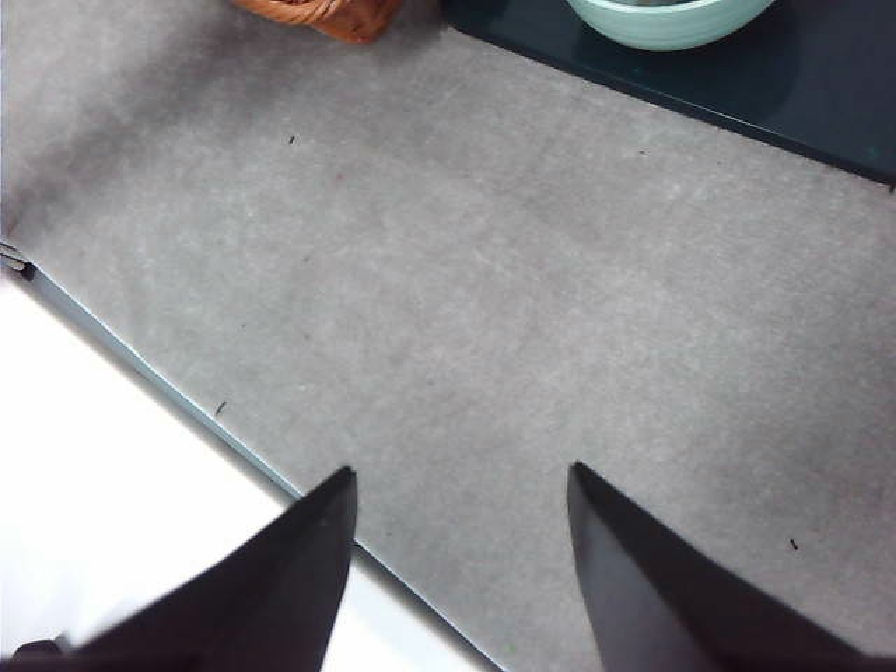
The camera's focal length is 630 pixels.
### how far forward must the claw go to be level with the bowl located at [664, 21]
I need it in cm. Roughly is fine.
~18 cm

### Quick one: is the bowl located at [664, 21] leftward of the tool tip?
no

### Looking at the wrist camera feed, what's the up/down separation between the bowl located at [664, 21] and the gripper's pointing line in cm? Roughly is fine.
10 cm up

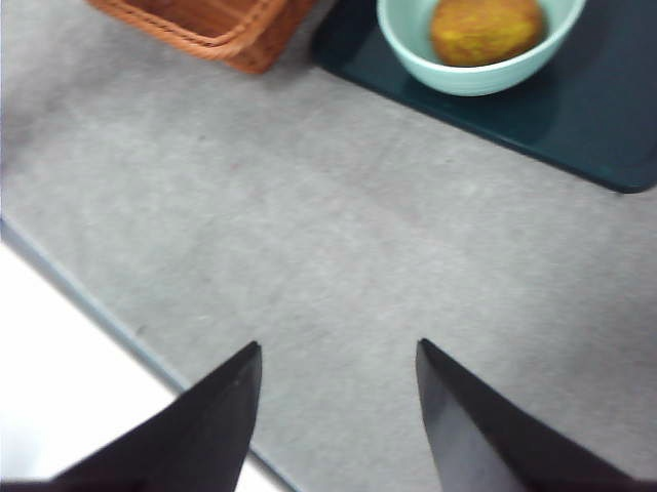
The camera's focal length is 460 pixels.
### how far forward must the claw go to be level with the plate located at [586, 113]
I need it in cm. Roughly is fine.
~20 cm

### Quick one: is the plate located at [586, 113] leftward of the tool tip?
no

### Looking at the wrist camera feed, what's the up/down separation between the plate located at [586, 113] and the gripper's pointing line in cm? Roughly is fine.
4 cm up

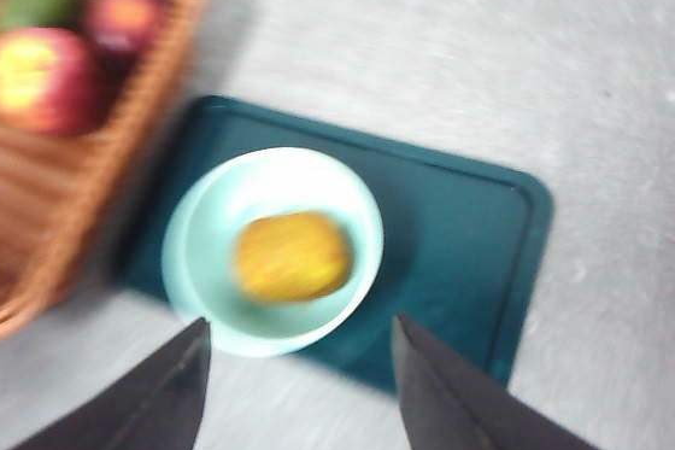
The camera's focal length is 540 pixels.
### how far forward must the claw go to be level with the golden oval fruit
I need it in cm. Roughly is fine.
~32 cm

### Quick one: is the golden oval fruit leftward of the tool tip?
yes

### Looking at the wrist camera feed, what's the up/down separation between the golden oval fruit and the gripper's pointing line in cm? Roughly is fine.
7 cm up

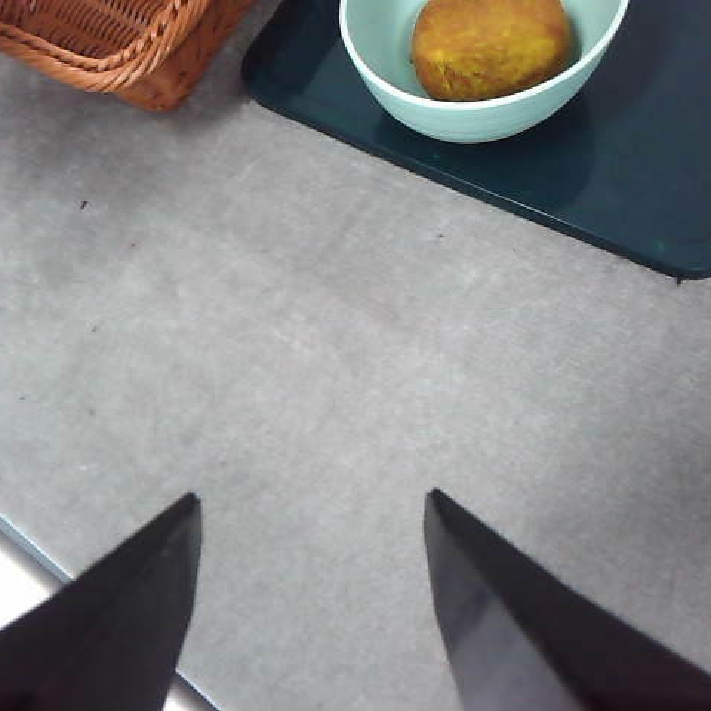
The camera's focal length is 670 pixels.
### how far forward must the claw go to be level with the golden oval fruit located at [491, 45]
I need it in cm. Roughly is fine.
~21 cm

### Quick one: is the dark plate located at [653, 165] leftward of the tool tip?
no

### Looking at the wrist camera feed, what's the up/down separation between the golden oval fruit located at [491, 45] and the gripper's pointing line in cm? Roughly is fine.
9 cm up

